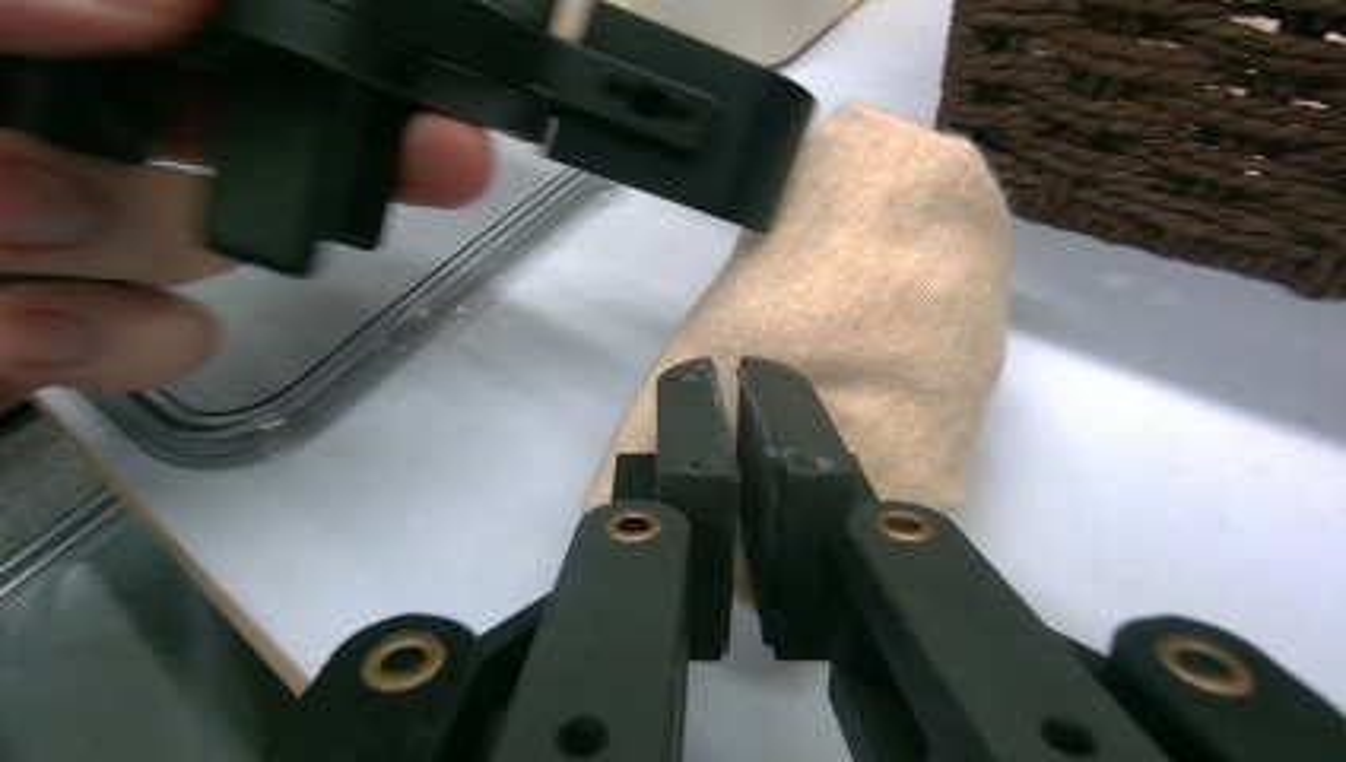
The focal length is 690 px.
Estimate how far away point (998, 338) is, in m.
0.098
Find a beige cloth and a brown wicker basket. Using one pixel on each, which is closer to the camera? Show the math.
Beige cloth: at (858, 296), depth: about 10.4 cm
Brown wicker basket: at (1150, 109), depth: about 14.3 cm
Depths: 10.4 < 14.3
Answer: beige cloth
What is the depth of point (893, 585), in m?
0.064
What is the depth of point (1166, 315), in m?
0.148
